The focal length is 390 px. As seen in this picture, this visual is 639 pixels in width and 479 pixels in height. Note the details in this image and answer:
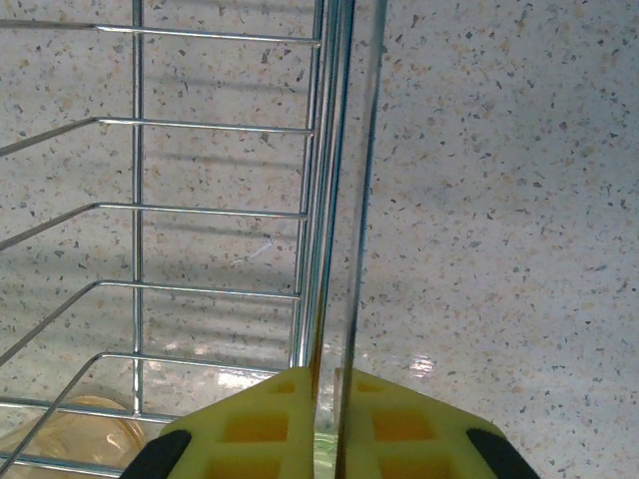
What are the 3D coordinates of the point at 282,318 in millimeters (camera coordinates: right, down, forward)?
(-17, 34, 176)

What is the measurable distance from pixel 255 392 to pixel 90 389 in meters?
0.157

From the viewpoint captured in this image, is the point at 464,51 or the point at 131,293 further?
the point at 131,293

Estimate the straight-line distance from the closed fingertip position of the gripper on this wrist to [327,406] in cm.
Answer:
9.7

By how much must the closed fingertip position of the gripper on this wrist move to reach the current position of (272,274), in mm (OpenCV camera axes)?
(-23, -21, 80)

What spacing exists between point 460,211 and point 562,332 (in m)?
0.070

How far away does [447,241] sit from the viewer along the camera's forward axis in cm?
16.5

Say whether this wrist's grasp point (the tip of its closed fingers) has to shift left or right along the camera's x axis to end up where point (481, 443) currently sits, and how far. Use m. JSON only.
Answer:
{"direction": "right", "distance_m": 0.023}

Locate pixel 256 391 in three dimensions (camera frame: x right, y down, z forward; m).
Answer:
(-0.013, 0.029, 0.077)

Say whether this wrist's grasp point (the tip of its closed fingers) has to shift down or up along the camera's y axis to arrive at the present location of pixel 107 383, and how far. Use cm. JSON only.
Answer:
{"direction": "down", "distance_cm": 3.4}

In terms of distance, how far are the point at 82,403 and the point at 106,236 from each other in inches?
3.37

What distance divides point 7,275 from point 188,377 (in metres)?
0.098

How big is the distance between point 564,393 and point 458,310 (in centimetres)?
6.1

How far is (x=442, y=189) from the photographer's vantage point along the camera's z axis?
0.530 ft

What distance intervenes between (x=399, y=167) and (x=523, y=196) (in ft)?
0.171

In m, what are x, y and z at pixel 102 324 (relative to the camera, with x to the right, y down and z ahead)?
(-0.103, 0.038, 0.184)

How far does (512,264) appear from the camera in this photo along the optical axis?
0.164m

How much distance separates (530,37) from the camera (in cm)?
15.0

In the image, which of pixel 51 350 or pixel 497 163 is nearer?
pixel 497 163

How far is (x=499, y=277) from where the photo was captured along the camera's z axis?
6.52 inches

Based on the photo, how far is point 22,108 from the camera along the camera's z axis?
16.9cm

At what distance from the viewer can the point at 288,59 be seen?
0.158 meters

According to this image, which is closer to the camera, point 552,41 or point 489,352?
point 552,41

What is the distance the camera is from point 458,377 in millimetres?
174

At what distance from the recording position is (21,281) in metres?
0.183
